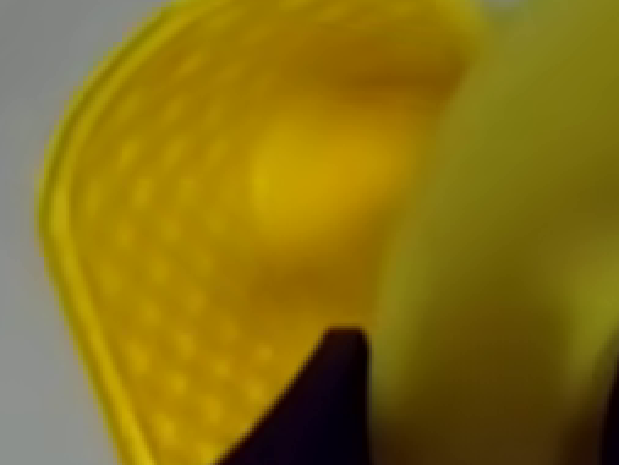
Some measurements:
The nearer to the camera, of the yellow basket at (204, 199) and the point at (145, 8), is the yellow basket at (204, 199).
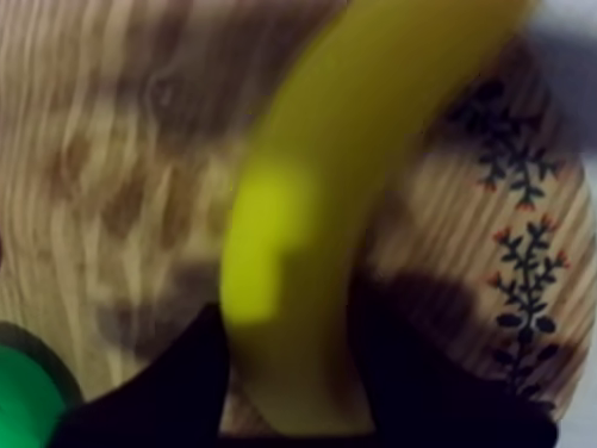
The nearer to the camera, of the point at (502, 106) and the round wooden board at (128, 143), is the point at (502, 106).
